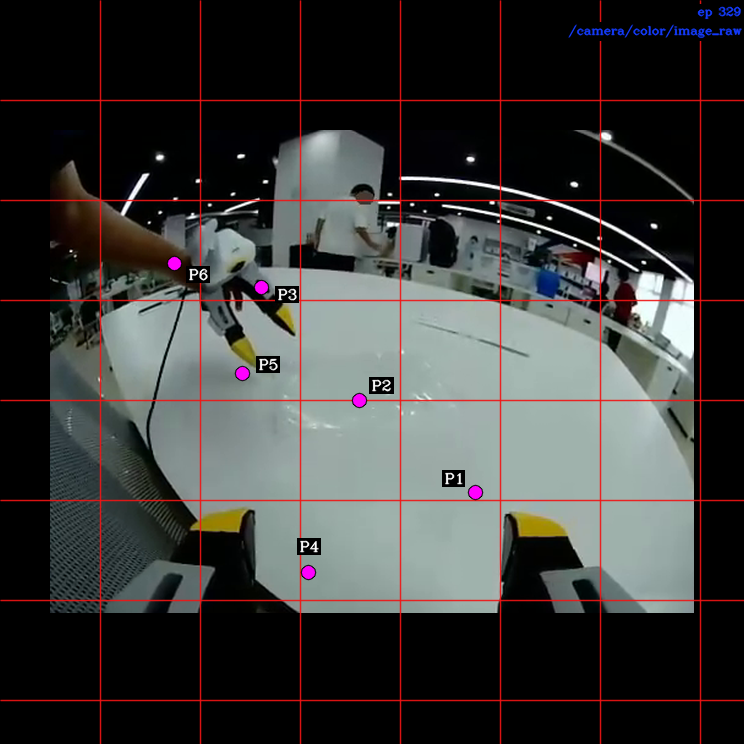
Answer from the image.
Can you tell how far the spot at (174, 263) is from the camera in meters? 0.265 m
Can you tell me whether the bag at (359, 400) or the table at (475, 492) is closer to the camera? The table
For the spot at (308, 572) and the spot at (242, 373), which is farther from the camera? The spot at (242, 373)
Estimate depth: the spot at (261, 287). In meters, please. 0.338 m
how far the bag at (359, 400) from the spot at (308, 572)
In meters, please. 0.209 m
